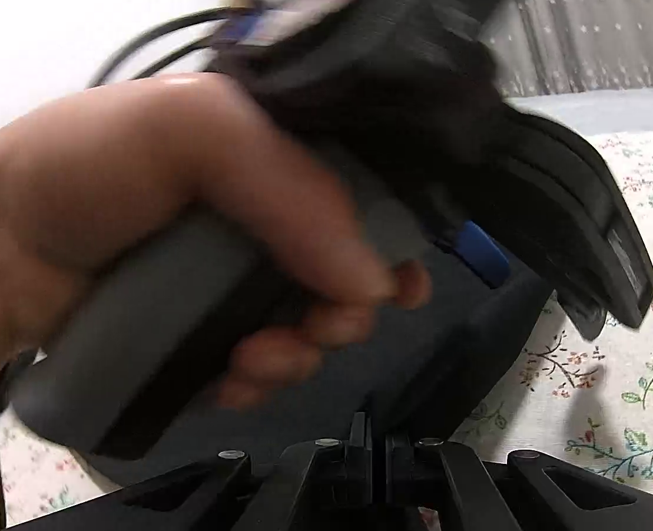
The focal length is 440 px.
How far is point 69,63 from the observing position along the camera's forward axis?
4.041 ft

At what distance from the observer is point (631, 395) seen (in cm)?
15.8

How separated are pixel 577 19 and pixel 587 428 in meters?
2.365

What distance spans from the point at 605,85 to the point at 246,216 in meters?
2.431

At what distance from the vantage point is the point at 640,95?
35.49 inches

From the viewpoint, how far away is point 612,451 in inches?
5.48

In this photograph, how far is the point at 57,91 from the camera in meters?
1.199

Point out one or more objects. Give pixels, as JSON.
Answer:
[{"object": "pants", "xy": [470, 356]}]

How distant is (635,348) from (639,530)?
0.176 m

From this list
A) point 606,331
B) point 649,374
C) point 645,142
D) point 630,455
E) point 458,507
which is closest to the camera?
point 458,507

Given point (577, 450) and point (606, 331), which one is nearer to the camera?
point (577, 450)

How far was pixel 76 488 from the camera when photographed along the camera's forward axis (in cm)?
21.3

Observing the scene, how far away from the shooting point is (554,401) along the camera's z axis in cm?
17.7

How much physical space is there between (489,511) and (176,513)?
53 mm

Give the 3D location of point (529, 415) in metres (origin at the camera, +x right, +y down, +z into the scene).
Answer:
(0.092, 0.067, 0.175)

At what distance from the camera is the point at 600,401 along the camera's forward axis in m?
0.165

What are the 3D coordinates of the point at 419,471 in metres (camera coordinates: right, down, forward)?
(0.020, 0.045, 0.086)

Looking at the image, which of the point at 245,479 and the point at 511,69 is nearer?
the point at 245,479
